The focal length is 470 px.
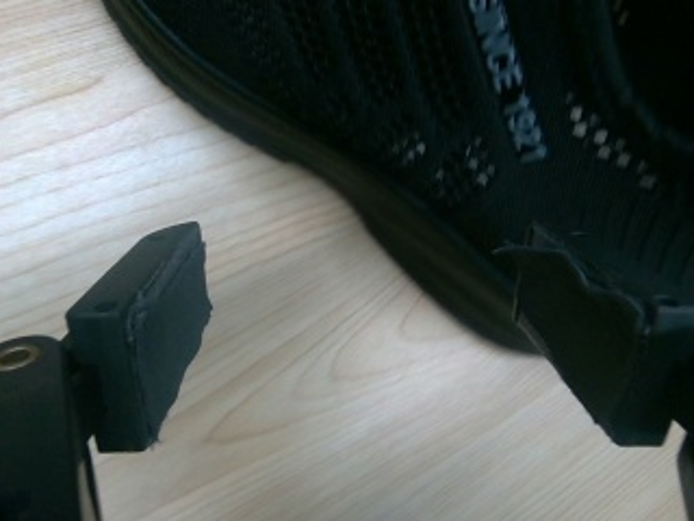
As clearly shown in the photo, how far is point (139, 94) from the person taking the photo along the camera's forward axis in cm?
16.4

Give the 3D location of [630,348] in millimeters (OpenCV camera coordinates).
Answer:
(44, 14, 74)

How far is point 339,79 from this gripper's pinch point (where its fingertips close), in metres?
0.064

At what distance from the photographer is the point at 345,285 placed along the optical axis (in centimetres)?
17.0

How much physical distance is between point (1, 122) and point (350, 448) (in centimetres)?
16.1

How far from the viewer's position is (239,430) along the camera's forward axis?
154 mm

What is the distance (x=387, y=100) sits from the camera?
0.145 meters

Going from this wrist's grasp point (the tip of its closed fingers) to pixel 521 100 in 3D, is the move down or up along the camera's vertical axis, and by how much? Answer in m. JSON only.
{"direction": "up", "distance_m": 0.041}

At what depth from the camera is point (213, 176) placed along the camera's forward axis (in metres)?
0.166

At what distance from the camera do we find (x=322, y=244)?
171mm

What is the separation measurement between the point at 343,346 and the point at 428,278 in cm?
4.1

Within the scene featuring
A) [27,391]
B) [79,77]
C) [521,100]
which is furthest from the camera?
[79,77]

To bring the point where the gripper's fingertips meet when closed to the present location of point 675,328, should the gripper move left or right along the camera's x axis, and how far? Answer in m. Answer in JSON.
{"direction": "right", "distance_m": 0.048}

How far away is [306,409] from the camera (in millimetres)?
160

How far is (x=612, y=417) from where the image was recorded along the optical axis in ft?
0.256

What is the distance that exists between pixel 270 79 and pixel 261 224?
0.049m

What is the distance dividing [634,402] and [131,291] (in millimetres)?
82

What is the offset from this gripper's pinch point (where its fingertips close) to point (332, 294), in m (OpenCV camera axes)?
(-0.006, 0.017, 0.061)

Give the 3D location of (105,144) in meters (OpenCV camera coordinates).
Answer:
(-0.083, -0.040, 0.159)

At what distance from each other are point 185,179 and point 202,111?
1.04 inches

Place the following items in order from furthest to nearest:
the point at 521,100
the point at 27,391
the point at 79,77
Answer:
the point at 79,77 → the point at 521,100 → the point at 27,391

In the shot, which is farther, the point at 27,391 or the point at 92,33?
the point at 92,33

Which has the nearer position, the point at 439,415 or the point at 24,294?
the point at 24,294

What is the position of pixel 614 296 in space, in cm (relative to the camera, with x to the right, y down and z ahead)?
(4.3, 0.6, 7.7)

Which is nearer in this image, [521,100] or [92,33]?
[521,100]

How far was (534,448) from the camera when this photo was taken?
177 mm
